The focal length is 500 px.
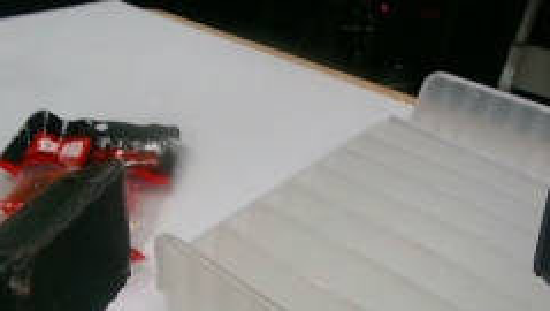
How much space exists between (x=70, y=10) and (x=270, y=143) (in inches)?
16.39

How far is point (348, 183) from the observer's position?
0.265m

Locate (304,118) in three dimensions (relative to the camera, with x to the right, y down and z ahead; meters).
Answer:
(0.028, -0.034, 0.460)

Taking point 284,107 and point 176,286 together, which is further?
point 284,107

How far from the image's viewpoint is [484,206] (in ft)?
0.848

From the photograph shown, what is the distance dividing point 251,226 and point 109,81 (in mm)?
319

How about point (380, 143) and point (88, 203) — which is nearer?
point (88, 203)

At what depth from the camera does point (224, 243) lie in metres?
0.218

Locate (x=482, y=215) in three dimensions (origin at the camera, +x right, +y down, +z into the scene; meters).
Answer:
(0.105, 0.030, 0.252)

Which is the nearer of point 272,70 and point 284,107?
point 284,107

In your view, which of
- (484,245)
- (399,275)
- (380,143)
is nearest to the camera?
(399,275)

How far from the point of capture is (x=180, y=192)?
1.132 feet

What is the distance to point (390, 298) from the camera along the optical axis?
0.651ft

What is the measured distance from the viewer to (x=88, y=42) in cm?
57.9

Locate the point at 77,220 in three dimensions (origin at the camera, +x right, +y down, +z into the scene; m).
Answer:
(-0.030, 0.010, 0.076)

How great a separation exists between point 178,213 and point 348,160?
0.117m

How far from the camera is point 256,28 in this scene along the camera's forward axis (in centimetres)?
190.2

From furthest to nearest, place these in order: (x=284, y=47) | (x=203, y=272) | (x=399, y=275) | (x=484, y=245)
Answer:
(x=284, y=47) > (x=484, y=245) > (x=399, y=275) > (x=203, y=272)

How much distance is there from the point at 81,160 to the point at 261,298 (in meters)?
0.239

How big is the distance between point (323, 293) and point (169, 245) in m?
0.068

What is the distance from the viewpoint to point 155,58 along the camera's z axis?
553 mm

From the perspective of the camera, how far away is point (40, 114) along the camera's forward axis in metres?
0.377

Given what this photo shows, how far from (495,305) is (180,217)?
195mm
